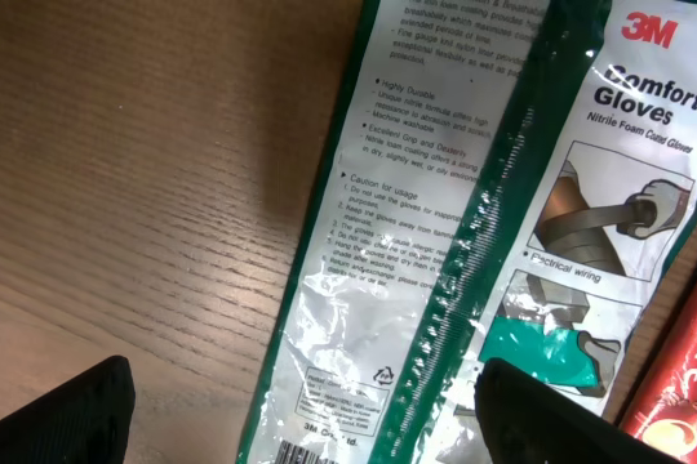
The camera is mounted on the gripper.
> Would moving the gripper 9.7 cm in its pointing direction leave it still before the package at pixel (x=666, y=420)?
Nope
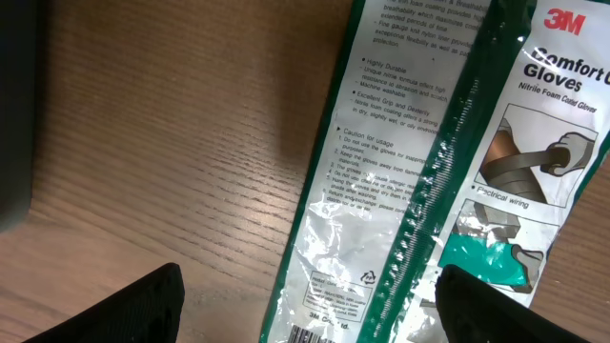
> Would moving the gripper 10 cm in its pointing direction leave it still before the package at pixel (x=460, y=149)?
Nope
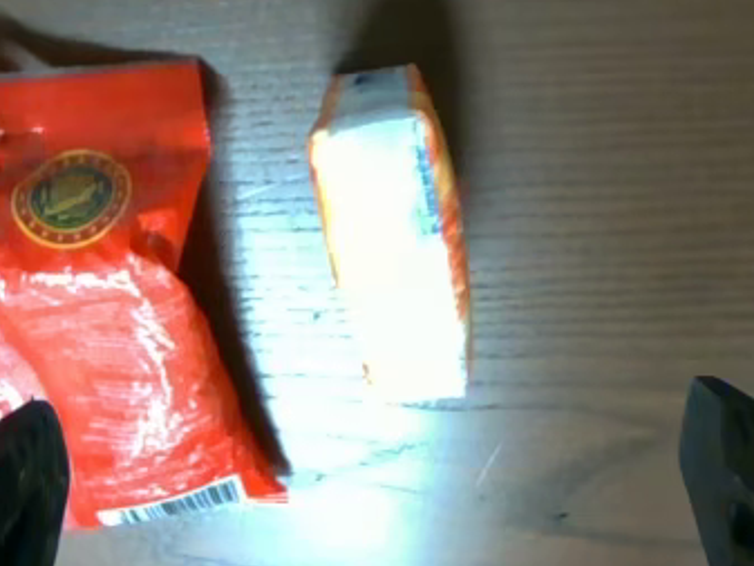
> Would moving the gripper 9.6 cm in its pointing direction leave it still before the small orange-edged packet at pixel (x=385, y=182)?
Nope
